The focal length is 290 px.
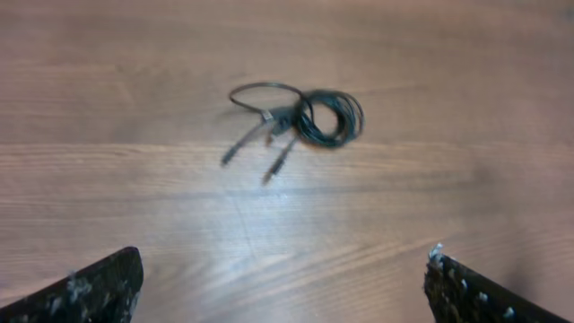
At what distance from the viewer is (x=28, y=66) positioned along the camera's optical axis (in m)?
0.39

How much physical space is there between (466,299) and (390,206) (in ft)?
1.34

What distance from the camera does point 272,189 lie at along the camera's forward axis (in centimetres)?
42.1

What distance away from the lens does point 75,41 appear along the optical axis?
411 mm

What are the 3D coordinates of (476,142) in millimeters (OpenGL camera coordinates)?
(362, 38, -554)

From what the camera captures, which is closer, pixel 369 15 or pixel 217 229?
pixel 217 229

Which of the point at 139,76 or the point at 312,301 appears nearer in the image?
the point at 312,301

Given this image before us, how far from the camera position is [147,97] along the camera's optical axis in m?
0.41

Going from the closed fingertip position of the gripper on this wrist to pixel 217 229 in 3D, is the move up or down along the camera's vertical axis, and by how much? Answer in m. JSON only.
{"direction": "down", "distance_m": 0.055}

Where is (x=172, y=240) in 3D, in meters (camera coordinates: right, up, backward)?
(-0.146, -0.099, -0.368)

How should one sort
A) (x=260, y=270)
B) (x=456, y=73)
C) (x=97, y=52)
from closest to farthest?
(x=260, y=270)
(x=97, y=52)
(x=456, y=73)

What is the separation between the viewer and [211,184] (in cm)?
40.1

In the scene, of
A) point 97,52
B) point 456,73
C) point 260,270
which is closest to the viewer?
point 260,270

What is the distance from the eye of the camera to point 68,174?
0.36m

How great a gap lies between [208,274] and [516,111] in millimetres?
678

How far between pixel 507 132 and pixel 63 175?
0.76 meters

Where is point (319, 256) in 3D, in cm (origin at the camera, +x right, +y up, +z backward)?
(4.5, -13.3, -41.1)

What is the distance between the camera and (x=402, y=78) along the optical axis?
55.2 centimetres

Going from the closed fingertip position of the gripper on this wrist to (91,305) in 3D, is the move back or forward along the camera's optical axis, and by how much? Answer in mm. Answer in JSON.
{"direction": "back", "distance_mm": 24}

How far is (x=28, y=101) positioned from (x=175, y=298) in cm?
31.4

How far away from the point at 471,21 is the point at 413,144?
0.38m

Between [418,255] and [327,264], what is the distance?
0.502 ft

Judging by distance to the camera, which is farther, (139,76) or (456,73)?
(456,73)

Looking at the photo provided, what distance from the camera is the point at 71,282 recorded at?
0.231 ft

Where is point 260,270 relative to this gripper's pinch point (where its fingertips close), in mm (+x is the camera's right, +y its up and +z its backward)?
(-35, -110, -290)

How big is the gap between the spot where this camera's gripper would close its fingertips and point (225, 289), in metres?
0.31

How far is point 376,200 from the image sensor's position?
1.510 ft
